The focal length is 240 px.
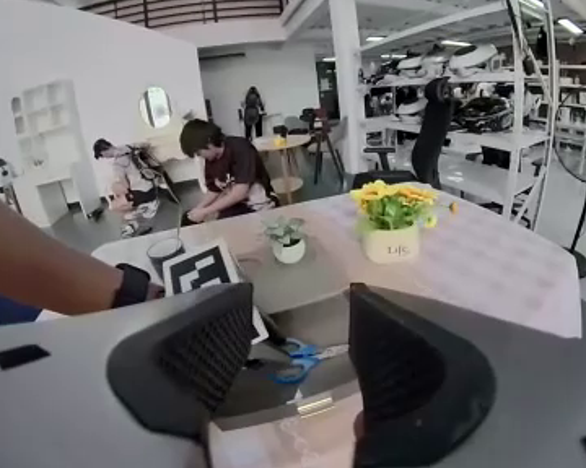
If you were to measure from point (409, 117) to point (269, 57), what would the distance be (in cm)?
444.9

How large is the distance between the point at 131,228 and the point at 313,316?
3.027 m

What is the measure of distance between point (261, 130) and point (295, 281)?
5.662m

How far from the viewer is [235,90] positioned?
4.971 meters

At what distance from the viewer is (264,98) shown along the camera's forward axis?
5.246 metres

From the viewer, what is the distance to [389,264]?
51.1 cm

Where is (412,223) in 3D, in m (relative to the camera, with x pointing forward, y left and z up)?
(0.489, -0.249, 0.014)

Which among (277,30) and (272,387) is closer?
(272,387)

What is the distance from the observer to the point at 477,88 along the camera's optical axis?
4.898 ft

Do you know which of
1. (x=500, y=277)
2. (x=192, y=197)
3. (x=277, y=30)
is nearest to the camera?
(x=500, y=277)

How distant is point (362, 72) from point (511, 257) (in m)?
2.735

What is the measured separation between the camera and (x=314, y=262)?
0.481 metres

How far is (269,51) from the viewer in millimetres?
4706

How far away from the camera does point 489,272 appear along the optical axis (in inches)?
16.67

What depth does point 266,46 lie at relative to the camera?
15.186ft

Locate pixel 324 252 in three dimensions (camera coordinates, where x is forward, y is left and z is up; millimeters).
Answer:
(502, -63, -38)

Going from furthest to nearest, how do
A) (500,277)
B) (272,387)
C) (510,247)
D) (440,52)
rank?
(440,52) > (510,247) > (500,277) > (272,387)

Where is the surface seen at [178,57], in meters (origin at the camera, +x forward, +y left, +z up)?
(2.617, 1.630, 2.315)

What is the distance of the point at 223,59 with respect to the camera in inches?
178.91

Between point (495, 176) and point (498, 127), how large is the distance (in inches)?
17.74

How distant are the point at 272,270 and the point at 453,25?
2002 mm

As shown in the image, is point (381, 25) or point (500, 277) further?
point (381, 25)
